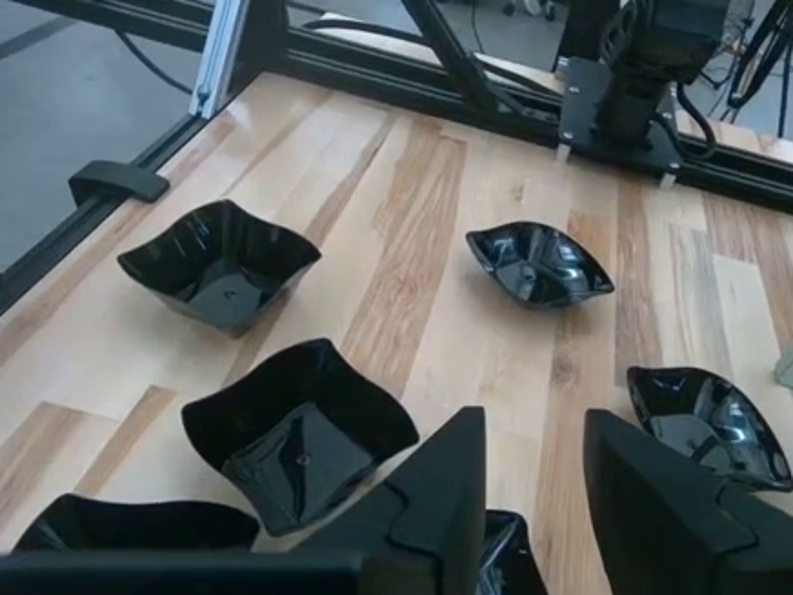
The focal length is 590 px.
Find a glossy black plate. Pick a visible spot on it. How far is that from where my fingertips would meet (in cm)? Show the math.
Where the fingertips would meet: at (536, 431), depth ≈ 10.9 cm
Glossy black plate: at (220, 264), depth ≈ 38.8 cm
Ahead = object depth − fingertip depth = 38.8 − 10.9 = 27.9 cm
Right of the fingertips ≈ -18.0 cm
Down from the fingertips ≈ -6.2 cm
Straight-line distance = √(ahead² + right² + down²) = √(27.9² + (-18.0)² + (-6.2)²) = 33.8 cm
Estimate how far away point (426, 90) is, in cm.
59.7
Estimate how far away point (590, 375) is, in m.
0.395
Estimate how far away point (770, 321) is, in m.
0.476
